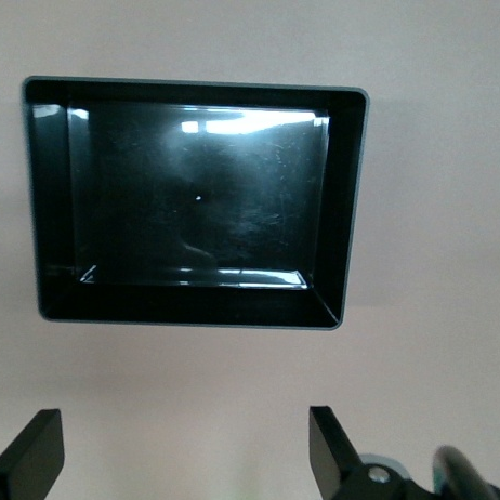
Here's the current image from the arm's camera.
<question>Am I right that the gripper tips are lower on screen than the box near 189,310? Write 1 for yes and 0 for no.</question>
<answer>1</answer>
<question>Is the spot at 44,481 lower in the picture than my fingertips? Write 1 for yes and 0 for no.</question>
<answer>1</answer>
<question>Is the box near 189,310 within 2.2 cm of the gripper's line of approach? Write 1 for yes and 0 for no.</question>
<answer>0</answer>
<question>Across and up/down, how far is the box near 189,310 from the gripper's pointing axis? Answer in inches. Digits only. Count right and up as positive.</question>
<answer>-0.5, -1.2</answer>
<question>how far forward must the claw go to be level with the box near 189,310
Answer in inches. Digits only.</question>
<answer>12.2</answer>
